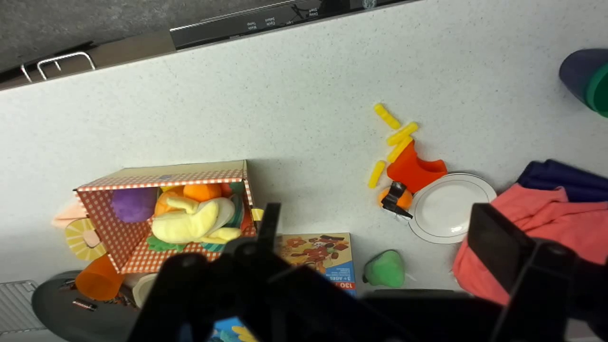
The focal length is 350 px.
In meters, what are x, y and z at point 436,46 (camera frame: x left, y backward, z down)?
(-0.183, -0.487, -0.175)

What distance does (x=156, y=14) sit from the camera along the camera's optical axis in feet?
4.123

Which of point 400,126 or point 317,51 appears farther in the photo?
point 400,126

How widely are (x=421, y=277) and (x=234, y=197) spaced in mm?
442

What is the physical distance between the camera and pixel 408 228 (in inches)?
26.07

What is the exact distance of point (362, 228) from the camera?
0.667 meters

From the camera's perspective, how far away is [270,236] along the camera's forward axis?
12.7 cm

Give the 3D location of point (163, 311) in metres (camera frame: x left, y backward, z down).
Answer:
(0.036, -0.088, 0.035)

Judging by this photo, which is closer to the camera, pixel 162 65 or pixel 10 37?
pixel 162 65

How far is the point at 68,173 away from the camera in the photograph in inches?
24.18

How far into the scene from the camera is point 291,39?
489 millimetres

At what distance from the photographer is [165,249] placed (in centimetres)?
58.5

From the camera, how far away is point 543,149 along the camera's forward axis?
0.565 meters

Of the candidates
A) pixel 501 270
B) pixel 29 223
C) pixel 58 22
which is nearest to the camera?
pixel 501 270

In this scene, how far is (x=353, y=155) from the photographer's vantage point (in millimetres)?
584

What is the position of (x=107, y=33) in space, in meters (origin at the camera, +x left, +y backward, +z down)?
(0.737, -1.299, -0.513)

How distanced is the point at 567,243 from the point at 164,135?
2.304ft

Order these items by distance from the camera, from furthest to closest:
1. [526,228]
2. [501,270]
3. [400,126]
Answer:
[526,228] > [400,126] > [501,270]

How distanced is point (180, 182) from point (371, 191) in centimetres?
32.2

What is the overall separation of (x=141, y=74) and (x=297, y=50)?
0.236 meters

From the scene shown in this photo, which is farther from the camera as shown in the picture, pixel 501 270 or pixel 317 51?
pixel 317 51

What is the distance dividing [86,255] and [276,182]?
1.071 feet

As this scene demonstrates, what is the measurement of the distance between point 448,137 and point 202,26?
42.3cm
